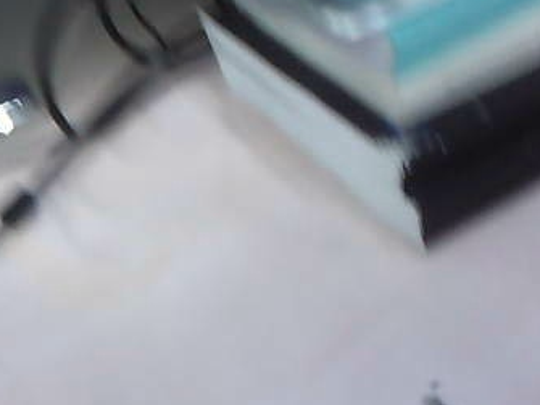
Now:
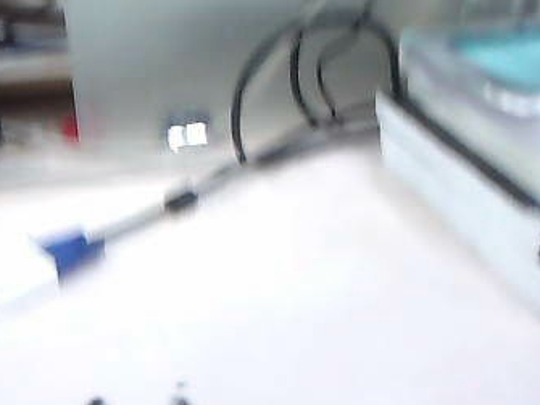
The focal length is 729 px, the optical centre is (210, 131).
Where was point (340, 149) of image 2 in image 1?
[179, 81]
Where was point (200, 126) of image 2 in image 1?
[17, 103]
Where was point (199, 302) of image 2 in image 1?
[64, 342]
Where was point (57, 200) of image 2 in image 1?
out of view
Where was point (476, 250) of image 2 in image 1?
[340, 182]
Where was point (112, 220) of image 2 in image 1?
out of view
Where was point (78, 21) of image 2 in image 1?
out of view
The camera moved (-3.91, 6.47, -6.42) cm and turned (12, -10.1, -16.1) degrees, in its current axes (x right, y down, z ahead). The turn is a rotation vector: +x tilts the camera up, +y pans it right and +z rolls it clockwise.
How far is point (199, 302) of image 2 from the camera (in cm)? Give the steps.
Same point in image 1: (64, 342)
Lens distortion: small
Corrected for the turn = (64, 342) rotated by (-12, 10.1, 16.1) degrees = (109, 475)
Parallax in y = 475 − 302 = 173 px
Pixels from centre = 475 − 131 = 344 px
Depth = (focal length × move down − pixels from centre × move ahead) / parallax = (729 × 6.47 − 344 × (-6.42)) / 173 = (4716.63 − (-2208.48)) / 173 = 6925.11 / 173 = 40.0 cm
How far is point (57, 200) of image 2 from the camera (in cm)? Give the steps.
Same point in image 1: out of view, so can't triangulate
Depth ≈ 52.0 cm
